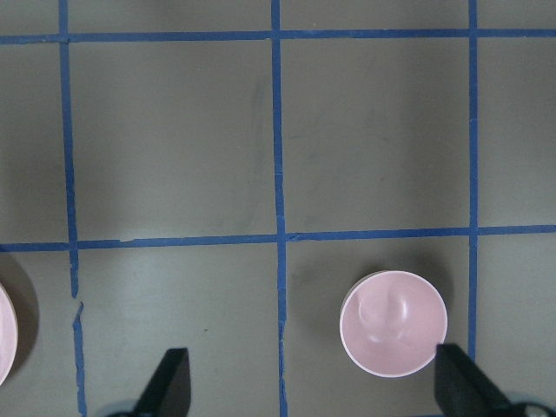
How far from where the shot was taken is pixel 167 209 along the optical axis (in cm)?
47.3

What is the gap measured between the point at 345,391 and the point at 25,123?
49.4cm

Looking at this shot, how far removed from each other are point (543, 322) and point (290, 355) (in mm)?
321

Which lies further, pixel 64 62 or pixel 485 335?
pixel 485 335

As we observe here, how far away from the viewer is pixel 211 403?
0.492 meters

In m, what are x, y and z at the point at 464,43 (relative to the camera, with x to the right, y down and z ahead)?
(0.218, -0.197, 0.474)

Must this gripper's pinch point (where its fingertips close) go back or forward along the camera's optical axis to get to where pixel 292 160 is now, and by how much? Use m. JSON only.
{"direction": "forward", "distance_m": 0.315}

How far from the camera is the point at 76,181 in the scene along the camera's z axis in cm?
46.5

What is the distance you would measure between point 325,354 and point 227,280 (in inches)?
6.00

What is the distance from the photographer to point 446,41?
0.473m

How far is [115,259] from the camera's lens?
1.555 ft

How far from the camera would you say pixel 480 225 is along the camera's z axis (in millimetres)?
492

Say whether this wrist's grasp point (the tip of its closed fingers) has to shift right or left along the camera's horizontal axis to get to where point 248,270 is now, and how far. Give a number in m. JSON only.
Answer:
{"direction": "left", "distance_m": 0.049}

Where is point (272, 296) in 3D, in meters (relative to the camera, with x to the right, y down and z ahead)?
(-0.008, 0.105, 0.487)

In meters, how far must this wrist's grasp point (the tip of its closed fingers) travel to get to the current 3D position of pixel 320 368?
0.366

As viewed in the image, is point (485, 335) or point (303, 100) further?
point (485, 335)

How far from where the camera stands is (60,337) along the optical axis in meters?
0.477

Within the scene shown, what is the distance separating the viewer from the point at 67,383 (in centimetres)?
48.2

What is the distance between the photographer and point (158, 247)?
0.475m

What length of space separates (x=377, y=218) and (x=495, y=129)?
0.178 meters

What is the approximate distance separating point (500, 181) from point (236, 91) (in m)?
0.335

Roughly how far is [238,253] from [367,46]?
0.936 feet

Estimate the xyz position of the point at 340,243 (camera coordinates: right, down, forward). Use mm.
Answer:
(74, 41, 486)

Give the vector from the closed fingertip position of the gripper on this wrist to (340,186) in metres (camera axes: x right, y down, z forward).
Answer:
(0.060, -0.086, 0.320)
